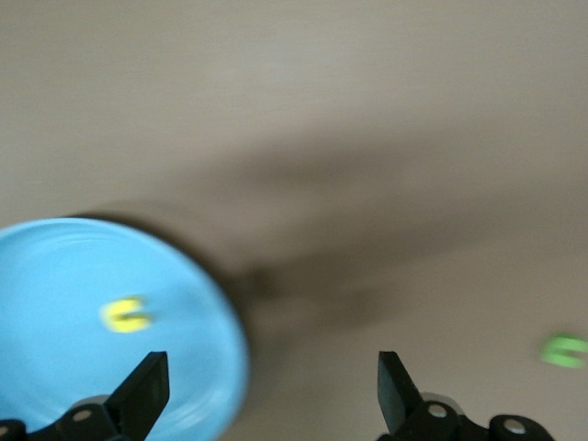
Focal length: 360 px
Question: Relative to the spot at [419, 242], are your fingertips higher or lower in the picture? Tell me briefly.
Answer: In the picture, the fingertips appear lower than the spot at [419, 242].

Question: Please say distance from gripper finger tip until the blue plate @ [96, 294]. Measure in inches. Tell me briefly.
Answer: About 5.8 inches from the blue plate.

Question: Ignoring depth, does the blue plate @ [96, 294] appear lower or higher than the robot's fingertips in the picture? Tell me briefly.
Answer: In the picture, the blue plate @ [96, 294] appears higher than the robot's fingertips.

